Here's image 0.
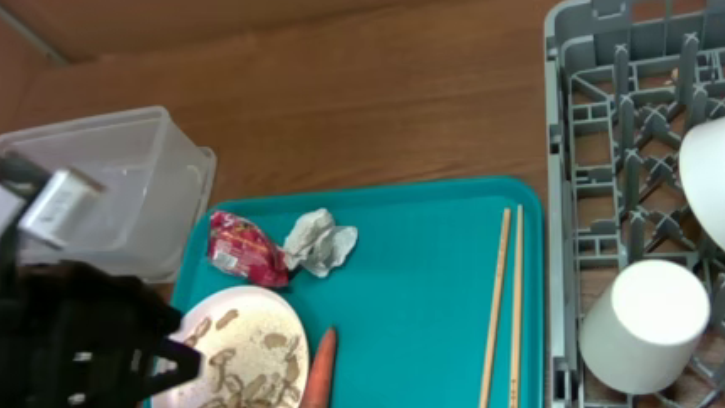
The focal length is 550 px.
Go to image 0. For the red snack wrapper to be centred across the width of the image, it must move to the right.
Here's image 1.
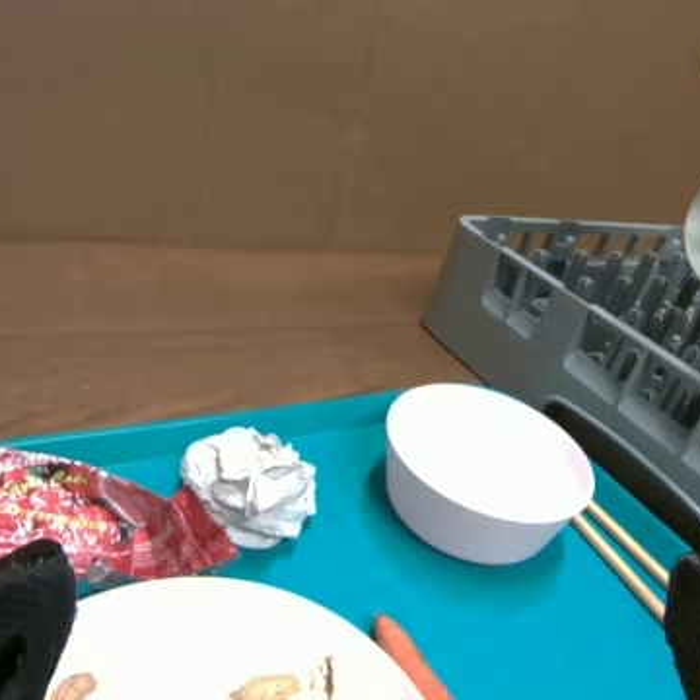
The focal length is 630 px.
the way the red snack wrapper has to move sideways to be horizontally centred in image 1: right.
